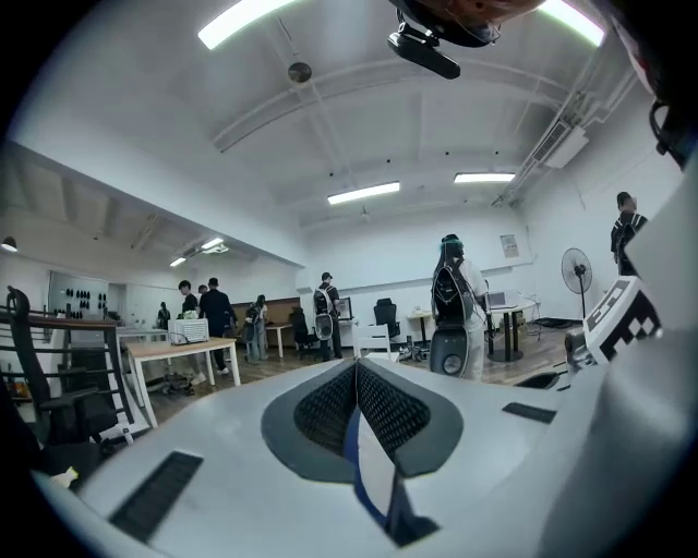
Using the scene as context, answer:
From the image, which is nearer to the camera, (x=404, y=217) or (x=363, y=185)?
(x=363, y=185)

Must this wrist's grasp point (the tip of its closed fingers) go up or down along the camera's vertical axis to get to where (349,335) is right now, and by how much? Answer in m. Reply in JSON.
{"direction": "down", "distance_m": 1.199}

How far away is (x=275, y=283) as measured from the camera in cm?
408.0

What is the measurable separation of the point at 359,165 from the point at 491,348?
11.591ft

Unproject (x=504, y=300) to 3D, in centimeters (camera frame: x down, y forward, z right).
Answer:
(27.1, 162.5, 191.6)

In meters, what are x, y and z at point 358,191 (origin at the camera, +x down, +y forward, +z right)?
(-1.309, 2.288, 0.099)

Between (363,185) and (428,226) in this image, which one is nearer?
(363,185)

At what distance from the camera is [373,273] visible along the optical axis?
3.557 meters

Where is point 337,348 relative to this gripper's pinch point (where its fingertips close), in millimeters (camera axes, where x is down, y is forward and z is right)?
(1172, 2655, -256)

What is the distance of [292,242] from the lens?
3267mm

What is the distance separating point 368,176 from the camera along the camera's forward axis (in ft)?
8.683

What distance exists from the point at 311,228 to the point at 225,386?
11.422ft

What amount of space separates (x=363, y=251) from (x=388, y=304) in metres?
1.297

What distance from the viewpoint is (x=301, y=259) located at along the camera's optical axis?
3.534m

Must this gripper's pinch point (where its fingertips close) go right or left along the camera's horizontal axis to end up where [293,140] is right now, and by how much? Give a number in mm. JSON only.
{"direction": "left", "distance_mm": 797}

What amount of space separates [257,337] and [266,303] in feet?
3.909

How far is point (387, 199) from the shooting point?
3247 mm

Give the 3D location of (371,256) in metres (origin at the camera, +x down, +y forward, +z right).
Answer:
(-0.489, 3.590, 0.434)

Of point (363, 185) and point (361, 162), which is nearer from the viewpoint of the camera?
point (361, 162)

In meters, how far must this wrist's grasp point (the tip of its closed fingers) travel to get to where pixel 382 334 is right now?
1.531

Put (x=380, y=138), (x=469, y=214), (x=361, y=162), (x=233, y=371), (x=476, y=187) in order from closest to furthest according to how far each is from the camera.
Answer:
(x=233, y=371) → (x=380, y=138) → (x=361, y=162) → (x=476, y=187) → (x=469, y=214)

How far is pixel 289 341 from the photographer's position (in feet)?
12.748

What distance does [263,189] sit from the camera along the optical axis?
2445 mm

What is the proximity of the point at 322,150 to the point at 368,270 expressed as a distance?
2431 millimetres

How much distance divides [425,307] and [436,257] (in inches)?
43.06

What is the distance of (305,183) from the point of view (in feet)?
8.779

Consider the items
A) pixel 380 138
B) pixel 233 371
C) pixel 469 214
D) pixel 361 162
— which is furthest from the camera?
pixel 469 214
